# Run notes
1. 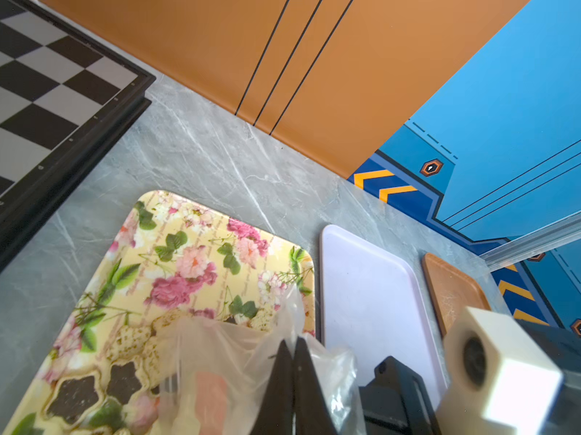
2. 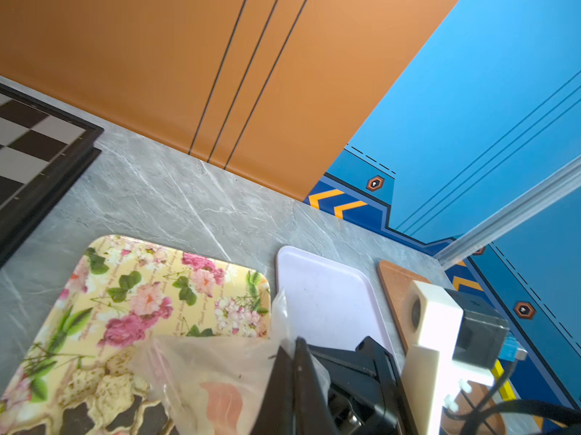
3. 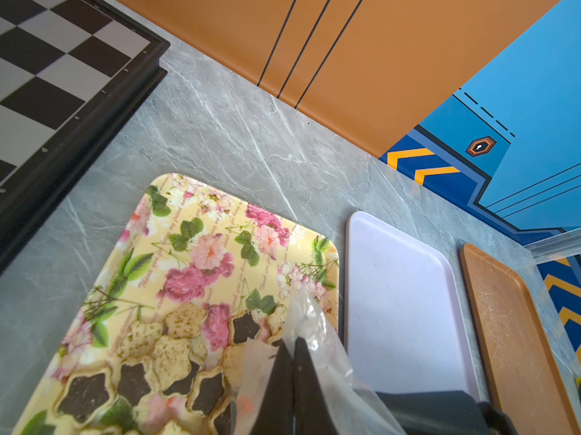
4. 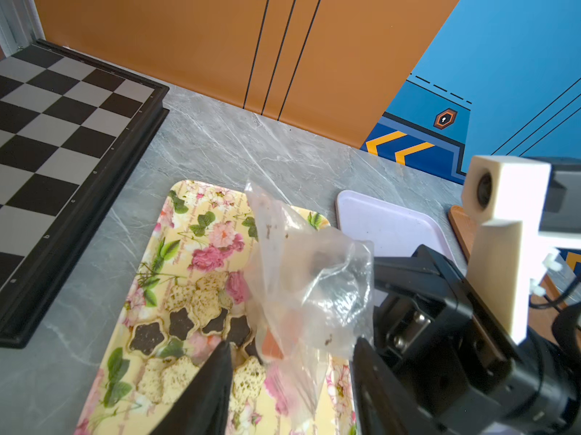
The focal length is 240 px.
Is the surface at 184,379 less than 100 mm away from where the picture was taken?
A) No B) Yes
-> A
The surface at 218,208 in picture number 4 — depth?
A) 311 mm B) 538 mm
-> A
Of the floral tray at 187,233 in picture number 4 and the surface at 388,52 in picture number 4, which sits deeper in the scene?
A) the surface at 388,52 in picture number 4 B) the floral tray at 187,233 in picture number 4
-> A
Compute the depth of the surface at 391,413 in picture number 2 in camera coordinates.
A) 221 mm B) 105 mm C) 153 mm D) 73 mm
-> C
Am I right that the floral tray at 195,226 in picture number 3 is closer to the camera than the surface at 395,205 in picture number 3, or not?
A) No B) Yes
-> B
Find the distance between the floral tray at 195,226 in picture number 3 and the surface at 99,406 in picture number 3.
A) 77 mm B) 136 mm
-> B
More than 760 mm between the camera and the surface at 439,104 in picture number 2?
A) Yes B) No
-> B
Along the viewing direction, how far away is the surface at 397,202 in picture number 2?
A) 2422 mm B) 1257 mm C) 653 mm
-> C
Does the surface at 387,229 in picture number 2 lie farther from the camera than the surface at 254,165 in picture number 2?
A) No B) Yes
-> B
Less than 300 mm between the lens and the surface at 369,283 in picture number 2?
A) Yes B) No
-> B
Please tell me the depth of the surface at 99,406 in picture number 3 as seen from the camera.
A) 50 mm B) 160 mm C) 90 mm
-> B
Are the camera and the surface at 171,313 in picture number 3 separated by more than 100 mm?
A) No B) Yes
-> B
